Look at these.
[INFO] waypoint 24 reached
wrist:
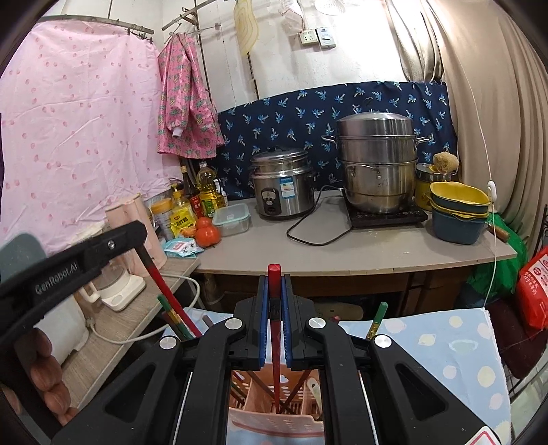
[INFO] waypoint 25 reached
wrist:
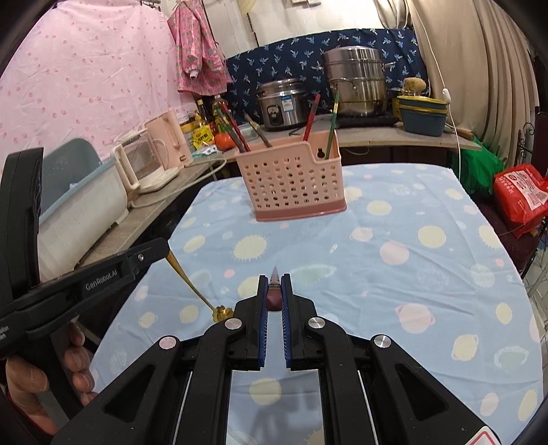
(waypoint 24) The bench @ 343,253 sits 22.5 inches from the camera.
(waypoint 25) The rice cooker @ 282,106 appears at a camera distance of 34.7 inches.
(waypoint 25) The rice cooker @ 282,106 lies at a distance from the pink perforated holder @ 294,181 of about 28.1 inches.
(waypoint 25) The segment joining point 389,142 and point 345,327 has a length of 25.5 inches.
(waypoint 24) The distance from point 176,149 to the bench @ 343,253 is 34.5 inches.
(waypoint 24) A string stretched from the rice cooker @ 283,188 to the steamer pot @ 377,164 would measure 13.8 inches.
